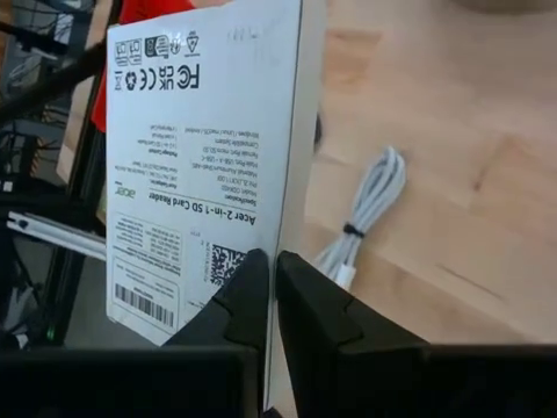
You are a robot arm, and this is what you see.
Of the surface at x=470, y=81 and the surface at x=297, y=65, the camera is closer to the surface at x=297, y=65.
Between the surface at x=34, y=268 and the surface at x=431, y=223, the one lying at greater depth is the surface at x=34, y=268.
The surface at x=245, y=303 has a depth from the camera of 7.3 cm.
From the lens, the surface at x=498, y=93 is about 20.6 cm away.
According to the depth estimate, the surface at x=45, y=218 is 43.9 cm from the camera.
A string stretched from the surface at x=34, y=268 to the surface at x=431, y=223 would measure 351.2 cm.
